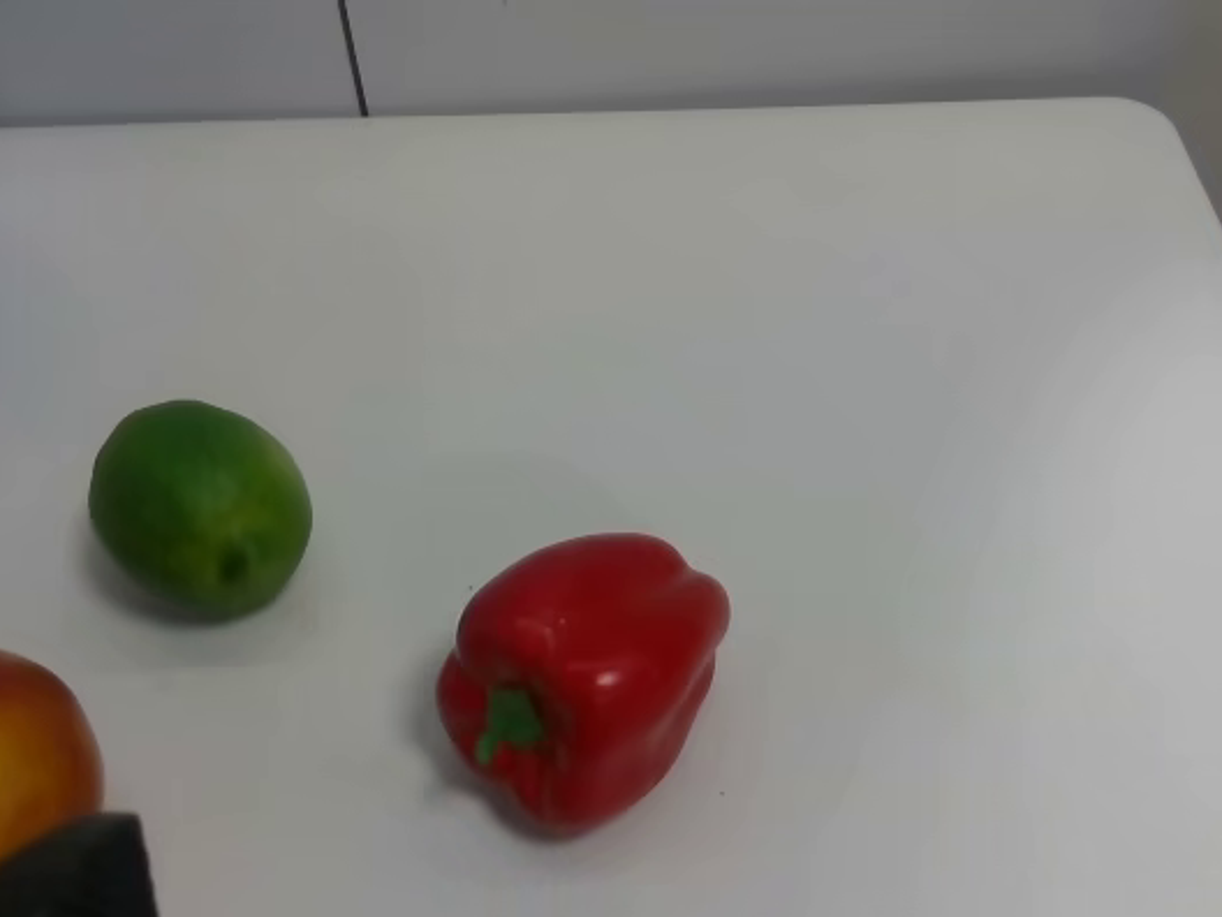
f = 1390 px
The estimated width of the lime is 6.9 cm.
The width across the red bell pepper works out to 7.4 cm.
The depth of the lime is 42.1 cm.
By my estimate, the red bell pepper is 37.1 cm from the camera.
The 3D distance between the red bell pepper @ (572, 684) and the lime @ (197, 499) comes to 13.8 cm.
